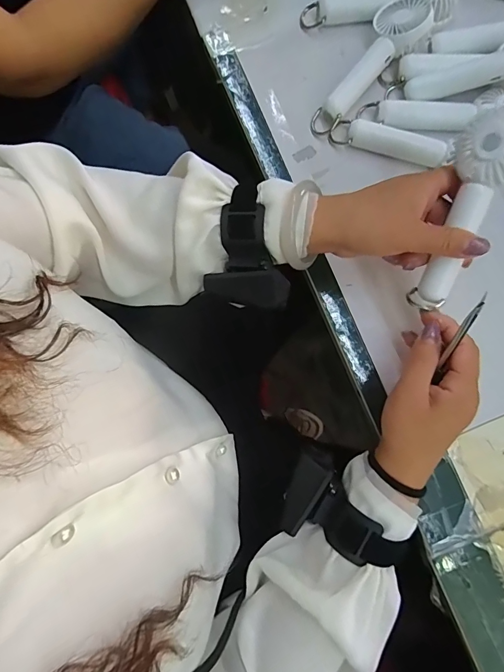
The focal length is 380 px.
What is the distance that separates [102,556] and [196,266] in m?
0.206

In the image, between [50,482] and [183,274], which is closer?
[50,482]

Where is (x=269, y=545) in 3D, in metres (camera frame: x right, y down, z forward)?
(0.017, 0.177, 0.330)

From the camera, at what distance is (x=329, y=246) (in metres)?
0.299

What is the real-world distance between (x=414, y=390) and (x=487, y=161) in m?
0.170

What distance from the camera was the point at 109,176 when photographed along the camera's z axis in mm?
319

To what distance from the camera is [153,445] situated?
0.250 metres

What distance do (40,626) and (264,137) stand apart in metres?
0.403

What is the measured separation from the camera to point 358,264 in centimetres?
35.1

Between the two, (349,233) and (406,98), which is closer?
(349,233)

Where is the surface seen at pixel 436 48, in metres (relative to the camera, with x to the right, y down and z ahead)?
(0.192, -0.297, 0.365)

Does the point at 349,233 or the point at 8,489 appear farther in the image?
the point at 349,233

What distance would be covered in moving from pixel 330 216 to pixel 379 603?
11.31 inches

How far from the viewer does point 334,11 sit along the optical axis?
0.384 meters

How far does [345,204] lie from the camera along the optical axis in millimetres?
280

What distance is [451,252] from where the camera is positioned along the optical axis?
0.884 feet

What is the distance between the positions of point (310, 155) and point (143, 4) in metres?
0.262

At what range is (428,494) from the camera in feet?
1.076

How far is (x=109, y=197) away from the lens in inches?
12.05

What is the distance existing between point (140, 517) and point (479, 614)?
295 millimetres

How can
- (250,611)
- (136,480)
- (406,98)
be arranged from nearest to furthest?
(136,480) < (250,611) < (406,98)

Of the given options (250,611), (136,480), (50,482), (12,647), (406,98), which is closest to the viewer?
(12,647)

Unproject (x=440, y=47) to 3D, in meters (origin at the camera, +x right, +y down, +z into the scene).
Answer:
(0.196, -0.299, 0.365)
